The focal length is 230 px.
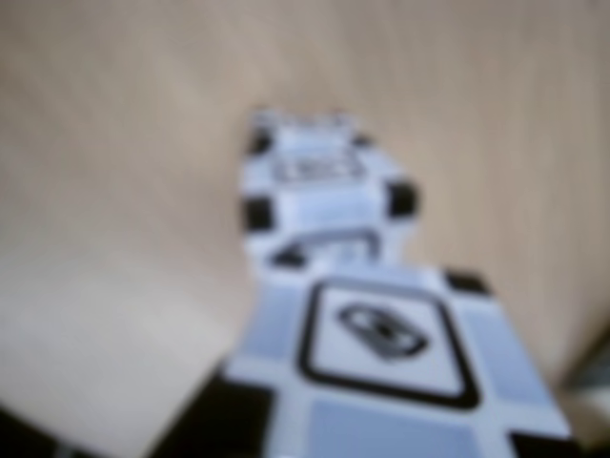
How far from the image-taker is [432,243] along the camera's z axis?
0.18m

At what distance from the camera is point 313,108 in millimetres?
149

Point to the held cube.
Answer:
[392, 383]

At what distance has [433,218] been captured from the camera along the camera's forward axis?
0.563ft

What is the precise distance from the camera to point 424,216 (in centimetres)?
17.1
